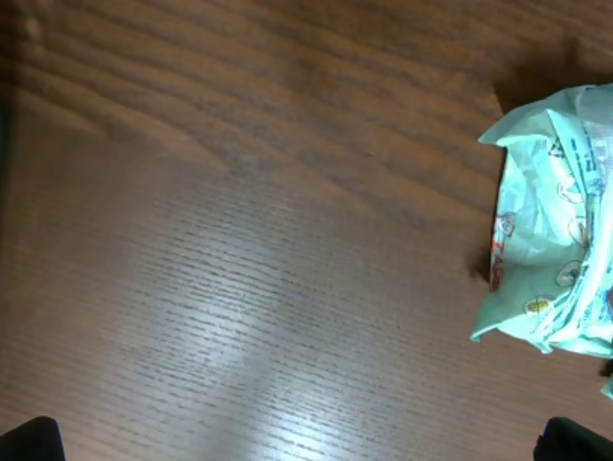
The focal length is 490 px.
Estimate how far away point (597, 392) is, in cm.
25.5
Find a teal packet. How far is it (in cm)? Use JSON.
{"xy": [580, 138], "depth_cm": 18.2}
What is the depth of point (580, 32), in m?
0.207
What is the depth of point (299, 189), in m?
0.235
